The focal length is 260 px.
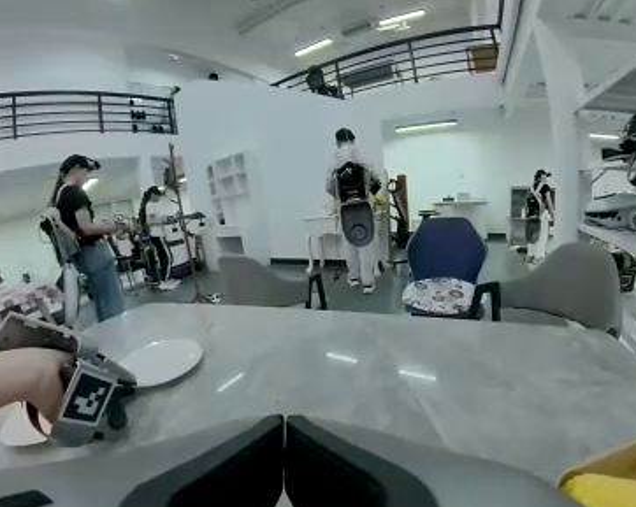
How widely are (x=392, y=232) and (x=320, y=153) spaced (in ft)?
4.815

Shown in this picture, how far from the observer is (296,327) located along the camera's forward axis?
1.611 ft

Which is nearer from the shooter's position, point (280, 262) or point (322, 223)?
point (322, 223)

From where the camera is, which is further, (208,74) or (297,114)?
(208,74)

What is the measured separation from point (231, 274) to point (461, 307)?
3.533 feet

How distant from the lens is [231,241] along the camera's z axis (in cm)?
398.4

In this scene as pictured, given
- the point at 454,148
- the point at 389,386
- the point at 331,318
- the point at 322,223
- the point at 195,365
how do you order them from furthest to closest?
the point at 454,148
the point at 322,223
the point at 331,318
the point at 195,365
the point at 389,386

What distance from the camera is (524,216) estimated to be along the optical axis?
412.6cm

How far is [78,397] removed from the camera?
154mm

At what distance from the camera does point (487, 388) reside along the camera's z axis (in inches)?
10.86

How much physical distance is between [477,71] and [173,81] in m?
5.989

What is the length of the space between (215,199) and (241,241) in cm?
102.4

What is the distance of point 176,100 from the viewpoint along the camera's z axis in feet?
14.348

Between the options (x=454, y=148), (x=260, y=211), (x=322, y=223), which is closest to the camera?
(x=322, y=223)

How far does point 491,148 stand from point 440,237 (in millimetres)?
4181

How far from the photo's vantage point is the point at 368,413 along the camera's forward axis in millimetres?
262

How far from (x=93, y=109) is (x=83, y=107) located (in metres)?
0.194

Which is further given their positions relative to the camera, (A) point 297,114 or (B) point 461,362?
(A) point 297,114

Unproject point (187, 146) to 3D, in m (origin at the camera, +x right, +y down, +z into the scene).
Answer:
(-2.324, -2.013, 4.362)

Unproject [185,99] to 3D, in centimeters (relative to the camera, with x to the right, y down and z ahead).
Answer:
(-237.1, -295.3, 427.3)

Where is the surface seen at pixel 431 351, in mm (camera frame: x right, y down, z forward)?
(176, 145, 372)

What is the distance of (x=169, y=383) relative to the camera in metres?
0.323

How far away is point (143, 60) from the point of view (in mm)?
4279
